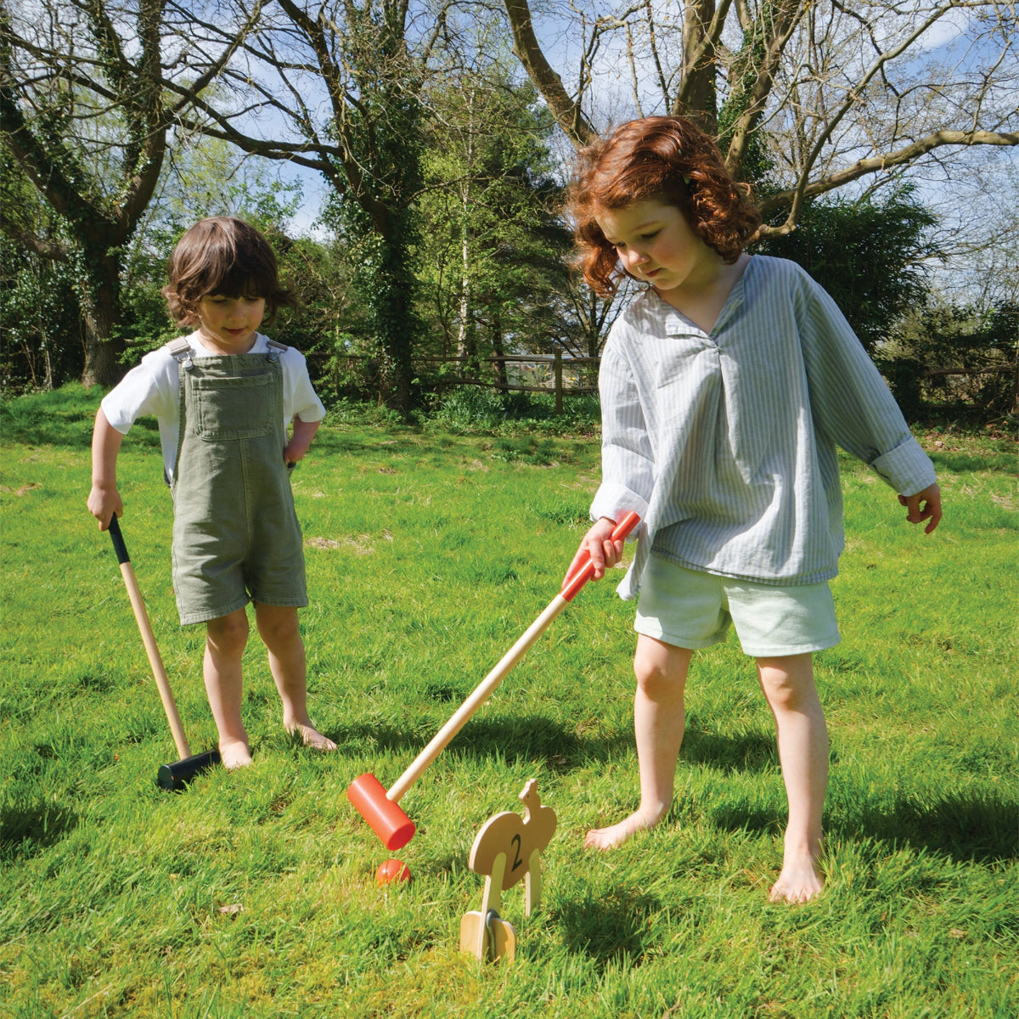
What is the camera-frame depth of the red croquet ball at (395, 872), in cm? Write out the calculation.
Edge pixels: (375, 876), (409, 869)
Actual span parallel to the image plane ≈ 9.4 cm
Span in pixels = √((409 − 375)² + (876 − 869)²) = 35 px
Focal length ≈ 810 px
Depth = focal length × actual span ÷ span in pixels = 810 × 9.4 ÷ 35 = 217.5 cm
